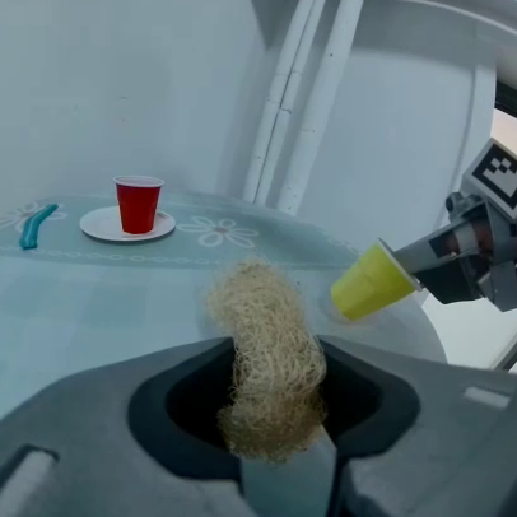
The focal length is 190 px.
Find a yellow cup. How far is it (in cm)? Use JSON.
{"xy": [371, 283], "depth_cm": 17.6}
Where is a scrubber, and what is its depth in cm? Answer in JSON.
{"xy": [266, 355], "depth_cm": 7.9}
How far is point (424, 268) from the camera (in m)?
0.162
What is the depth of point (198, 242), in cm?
30.5
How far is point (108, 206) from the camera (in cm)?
33.1
